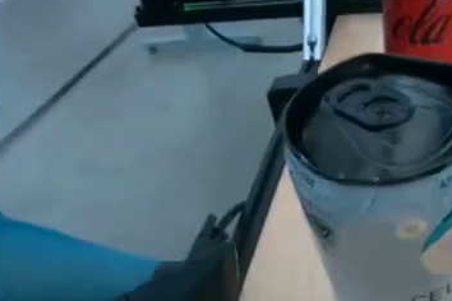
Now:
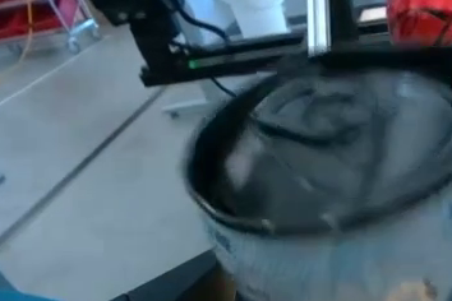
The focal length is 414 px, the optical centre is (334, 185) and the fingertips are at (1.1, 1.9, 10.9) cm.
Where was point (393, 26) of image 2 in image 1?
out of view
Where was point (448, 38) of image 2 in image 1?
[433, 13]
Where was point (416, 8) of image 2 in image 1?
out of view
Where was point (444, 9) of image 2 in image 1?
out of view
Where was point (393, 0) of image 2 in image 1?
out of view
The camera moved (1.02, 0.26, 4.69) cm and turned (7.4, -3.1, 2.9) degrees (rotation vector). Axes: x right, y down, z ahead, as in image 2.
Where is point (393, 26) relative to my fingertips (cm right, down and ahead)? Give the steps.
Match in image 1: out of view, so can't triangulate
Depth ~ 26.3 cm
Right of the camera = (x - centre x) * depth / focal length = (393 - 334) * 26.3 / 414 = 3.7 cm
Down from the camera = (y - centre y) * depth / focal length = (26 - 185) * 26.3 / 414 = -10.1 cm
From the fingertips = (right, down, depth) - fingertips = (3.7, -10.1, 26.3) - (1.1, 1.9, 10.9) = (2.6, -12.0, 15.4) cm
If I closed now, would that point be between the fingertips? no
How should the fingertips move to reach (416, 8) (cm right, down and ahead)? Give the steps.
Match in image 1: out of view, so can't triangulate
Depth ~ 24.6 cm
Right of the camera = (x - centre x) * depth / focal length = (416 - 334) * 24.6 / 414 = 4.9 cm
Down from the camera = (y - centre y) * depth / focal length = (8 - 185) * 24.6 / 414 = -10.5 cm
From the fingertips = (right, down, depth) - fingertips = (4.9, -10.5, 24.6) - (1.1, 1.9, 10.9) = (3.8, -12.4, 13.7) cm
If I closed now, would that point be between the fingertips? no
